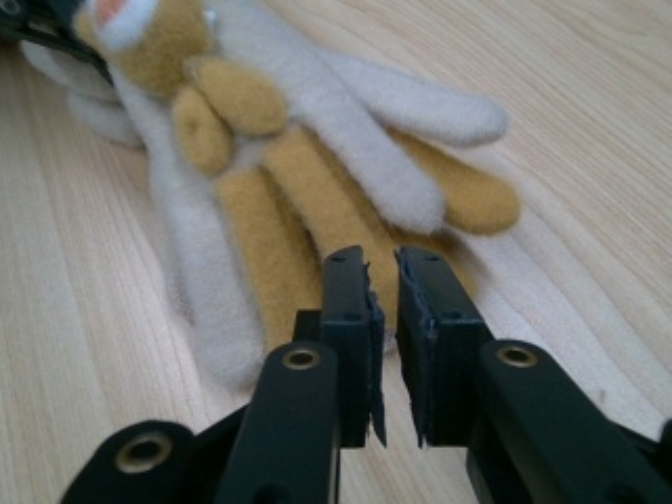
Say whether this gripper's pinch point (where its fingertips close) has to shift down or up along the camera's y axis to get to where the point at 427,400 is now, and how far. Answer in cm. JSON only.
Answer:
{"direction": "down", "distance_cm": 1.8}

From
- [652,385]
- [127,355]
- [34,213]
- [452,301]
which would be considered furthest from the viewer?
[34,213]

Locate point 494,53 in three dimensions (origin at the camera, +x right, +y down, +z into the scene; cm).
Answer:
(7.5, -9.4, 21.3)

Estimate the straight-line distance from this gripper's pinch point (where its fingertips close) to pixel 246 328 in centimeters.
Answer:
5.6

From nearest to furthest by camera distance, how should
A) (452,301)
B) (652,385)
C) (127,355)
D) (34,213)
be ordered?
(452,301) → (652,385) → (127,355) → (34,213)

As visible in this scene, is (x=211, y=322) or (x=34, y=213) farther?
(x=34, y=213)

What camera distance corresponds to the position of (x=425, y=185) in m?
0.141

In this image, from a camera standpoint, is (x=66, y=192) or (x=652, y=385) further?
(x=66, y=192)

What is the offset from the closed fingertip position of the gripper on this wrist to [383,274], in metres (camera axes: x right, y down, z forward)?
(0.004, 0.000, 0.024)

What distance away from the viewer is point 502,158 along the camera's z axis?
0.184 meters

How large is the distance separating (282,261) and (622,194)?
0.131 m

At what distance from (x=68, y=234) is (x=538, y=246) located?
18.5cm

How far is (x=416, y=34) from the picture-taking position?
0.739ft

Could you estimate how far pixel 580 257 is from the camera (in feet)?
0.527

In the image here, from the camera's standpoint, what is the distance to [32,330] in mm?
169

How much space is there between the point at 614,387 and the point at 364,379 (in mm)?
106

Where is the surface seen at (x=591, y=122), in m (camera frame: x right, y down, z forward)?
(0.107, -0.054, 0.189)

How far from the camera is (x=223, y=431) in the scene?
6.4 cm

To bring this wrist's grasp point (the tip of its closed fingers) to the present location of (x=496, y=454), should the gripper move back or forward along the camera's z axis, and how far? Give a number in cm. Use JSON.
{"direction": "back", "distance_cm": 4.6}

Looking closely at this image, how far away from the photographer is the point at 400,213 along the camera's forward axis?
14.1 centimetres

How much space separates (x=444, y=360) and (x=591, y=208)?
129 mm

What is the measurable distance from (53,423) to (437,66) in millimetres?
211

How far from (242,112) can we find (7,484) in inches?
5.49

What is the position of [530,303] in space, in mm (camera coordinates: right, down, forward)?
(66, 18, 155)

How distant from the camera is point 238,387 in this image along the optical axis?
150 mm

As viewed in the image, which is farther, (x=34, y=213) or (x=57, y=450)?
(x=34, y=213)

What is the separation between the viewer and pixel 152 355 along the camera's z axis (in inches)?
6.28
